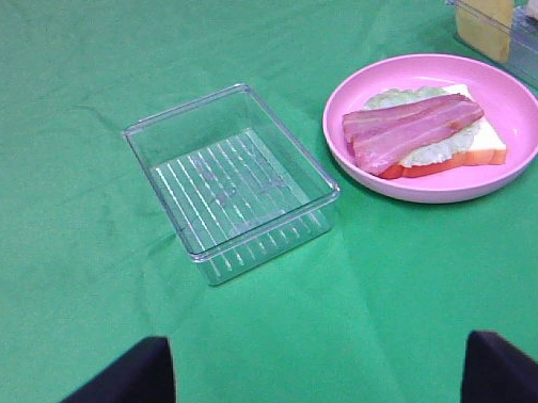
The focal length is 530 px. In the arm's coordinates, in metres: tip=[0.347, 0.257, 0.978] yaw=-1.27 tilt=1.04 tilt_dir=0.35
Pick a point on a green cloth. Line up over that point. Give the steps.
Green cloth: at (319, 361)
Where the gripper would land: below the image
Gap right in the image ≈ -0.010 m
Gap up in the image ≈ 0.116 m
Image right, in the arm's axes = (cos(yaw), sin(yaw)) = (cos(-1.27), sin(-1.27)) = (0.296, -0.955)
Image up, in the arm's axes = (-sin(yaw), cos(yaw)) = (0.955, 0.296)
Move = gap right · image right + gap up · image up = -0.010 · (0.296, -0.955) + 0.116 · (0.955, 0.296) = (0.108, 0.044) m
Target = tip + move = (0.347, 0.257) + (0.108, 0.044) = (0.455, 0.301) m
Length of the move = √(0.108² + 0.044²) = 0.117 m
Lined up before moving (within 0.02 m)? 0.117 ≥ 0.02, so no
